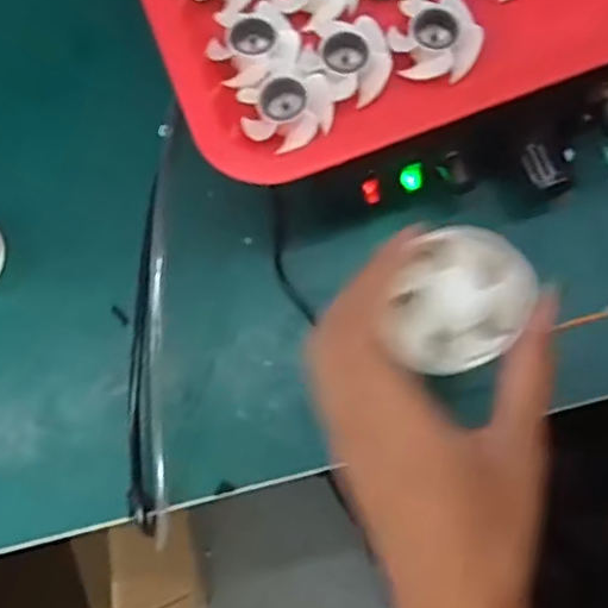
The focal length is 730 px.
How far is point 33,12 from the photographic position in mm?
436

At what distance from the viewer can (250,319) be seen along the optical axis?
1.328ft

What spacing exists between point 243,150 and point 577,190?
192 millimetres

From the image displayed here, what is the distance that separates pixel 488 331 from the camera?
0.275m

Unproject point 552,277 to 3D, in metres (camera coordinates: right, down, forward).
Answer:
(0.137, -0.016, 0.395)

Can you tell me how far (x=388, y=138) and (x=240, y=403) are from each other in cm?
16.3

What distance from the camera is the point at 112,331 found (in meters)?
0.408

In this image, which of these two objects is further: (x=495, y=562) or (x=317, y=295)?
(x=317, y=295)

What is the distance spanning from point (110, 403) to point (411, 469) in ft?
0.669

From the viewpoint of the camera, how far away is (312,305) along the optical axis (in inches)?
15.82

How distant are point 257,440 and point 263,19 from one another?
216 millimetres

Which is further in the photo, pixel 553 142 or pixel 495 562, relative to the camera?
pixel 553 142

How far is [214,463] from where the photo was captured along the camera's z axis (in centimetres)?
38.9

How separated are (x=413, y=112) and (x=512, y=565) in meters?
0.202

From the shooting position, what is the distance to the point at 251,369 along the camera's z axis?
1.310ft

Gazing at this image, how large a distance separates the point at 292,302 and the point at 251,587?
77.4 centimetres

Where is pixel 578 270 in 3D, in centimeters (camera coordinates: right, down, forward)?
(15.2, -1.9, 39.5)

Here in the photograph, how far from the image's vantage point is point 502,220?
1.312ft

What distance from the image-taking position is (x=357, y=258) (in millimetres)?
404

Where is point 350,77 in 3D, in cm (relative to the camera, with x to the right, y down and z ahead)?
(2.2, -10.8, 33.8)
